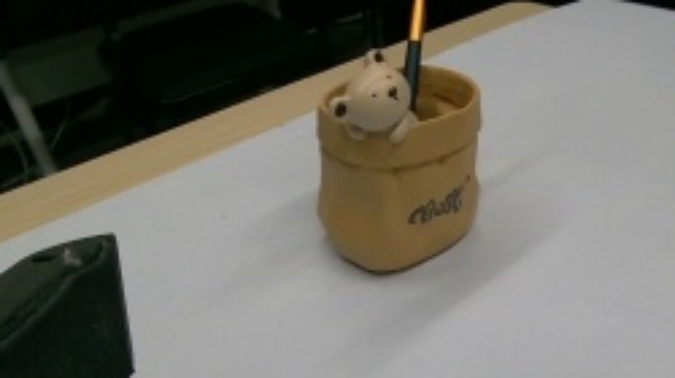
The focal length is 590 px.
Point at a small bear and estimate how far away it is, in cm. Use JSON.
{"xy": [368, 109], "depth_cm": 23.4}
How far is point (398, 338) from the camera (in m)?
0.261
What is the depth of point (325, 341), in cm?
26.3
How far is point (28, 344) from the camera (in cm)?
6.8
